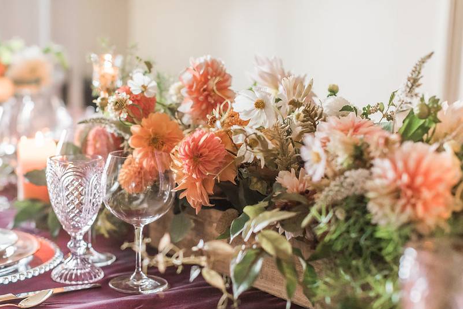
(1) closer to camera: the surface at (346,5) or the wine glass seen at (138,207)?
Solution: the wine glass seen at (138,207)
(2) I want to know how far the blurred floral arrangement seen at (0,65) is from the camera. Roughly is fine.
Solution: 2.6 m
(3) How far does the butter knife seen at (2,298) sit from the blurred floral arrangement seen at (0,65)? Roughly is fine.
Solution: 1.5 m
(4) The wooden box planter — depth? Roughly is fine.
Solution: 1.4 m
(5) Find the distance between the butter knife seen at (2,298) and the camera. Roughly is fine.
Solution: 1.2 m
